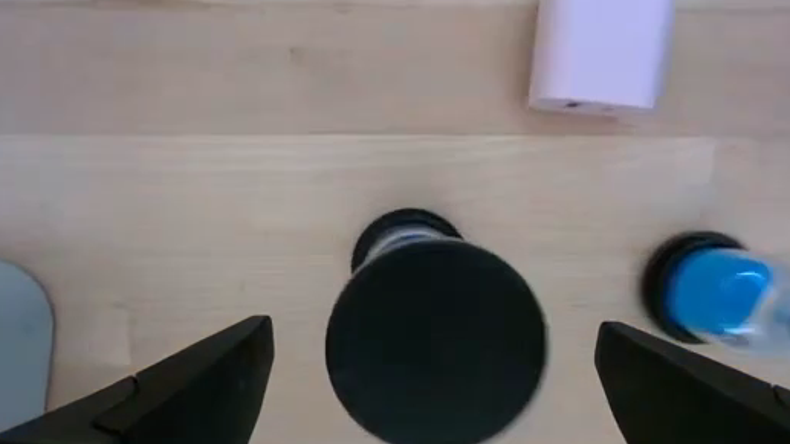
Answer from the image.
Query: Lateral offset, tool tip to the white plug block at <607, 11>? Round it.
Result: 6cm right
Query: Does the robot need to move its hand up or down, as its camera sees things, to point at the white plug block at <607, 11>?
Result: up
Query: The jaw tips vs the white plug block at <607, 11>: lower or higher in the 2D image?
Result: lower
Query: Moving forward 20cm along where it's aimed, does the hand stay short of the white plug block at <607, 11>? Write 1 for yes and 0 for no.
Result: 0
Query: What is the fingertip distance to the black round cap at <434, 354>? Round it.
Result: about 1cm
